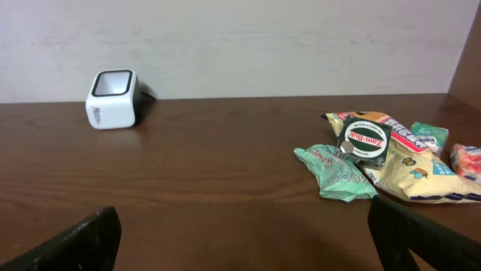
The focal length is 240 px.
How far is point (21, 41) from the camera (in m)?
0.533
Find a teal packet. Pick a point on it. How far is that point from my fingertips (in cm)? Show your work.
Where the fingertips would meet: pixel (237, 224), depth: about 9.5 cm
Teal packet: pixel (344, 185), depth: about 30.7 cm
Forward = object depth - fingertip depth = 30.7 - 9.5 = 21.2 cm
Right of the fingertips: about 13.4 cm
Down from the fingertips: about 3.0 cm
Total distance = sqrt(forward^2 + right^2 + down^2) = sqrt(21.2^2 + 13.4^2 + 3.0^2) = 25.3 cm
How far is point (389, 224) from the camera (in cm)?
7.8
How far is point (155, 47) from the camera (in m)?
0.549
